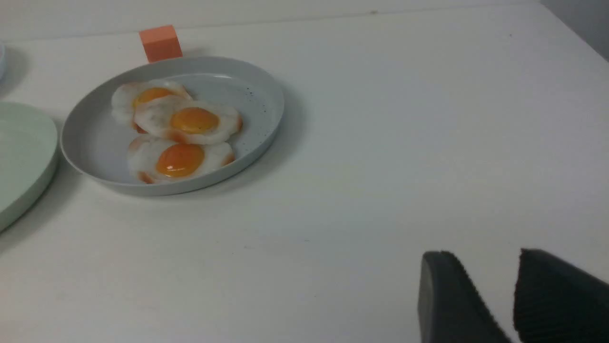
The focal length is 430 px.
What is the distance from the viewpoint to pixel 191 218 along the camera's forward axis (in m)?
0.313

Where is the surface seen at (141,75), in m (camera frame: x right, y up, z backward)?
(-0.171, 0.103, -0.430)

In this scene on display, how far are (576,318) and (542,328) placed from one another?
0.016 metres

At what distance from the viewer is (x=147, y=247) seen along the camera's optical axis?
29.5 cm

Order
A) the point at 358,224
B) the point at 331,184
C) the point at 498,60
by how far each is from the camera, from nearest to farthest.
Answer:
the point at 358,224 → the point at 331,184 → the point at 498,60

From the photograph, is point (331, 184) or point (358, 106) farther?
point (358, 106)

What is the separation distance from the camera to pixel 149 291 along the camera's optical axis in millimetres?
271

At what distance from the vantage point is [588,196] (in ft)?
1.035

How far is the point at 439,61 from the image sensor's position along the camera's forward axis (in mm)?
456

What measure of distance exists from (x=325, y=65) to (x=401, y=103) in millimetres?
102

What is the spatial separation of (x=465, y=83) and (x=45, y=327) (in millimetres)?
395

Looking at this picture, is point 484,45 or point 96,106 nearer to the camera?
point 96,106

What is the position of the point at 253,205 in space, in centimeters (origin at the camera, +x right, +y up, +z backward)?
(-4.4, -1.9, -32.0)

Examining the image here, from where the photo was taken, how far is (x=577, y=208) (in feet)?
1.009

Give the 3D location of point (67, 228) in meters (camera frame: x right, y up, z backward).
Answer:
(-0.175, -0.035, -0.309)

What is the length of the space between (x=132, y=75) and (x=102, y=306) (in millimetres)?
246

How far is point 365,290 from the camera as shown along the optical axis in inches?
10.48

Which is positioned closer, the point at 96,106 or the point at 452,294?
the point at 452,294

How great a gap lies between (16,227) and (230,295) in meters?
0.172

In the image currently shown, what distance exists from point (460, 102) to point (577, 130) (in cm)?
9.9

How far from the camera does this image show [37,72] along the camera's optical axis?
1.532 feet

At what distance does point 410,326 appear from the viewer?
24.9cm

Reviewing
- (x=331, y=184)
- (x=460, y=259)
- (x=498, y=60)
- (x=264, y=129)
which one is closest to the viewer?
(x=460, y=259)
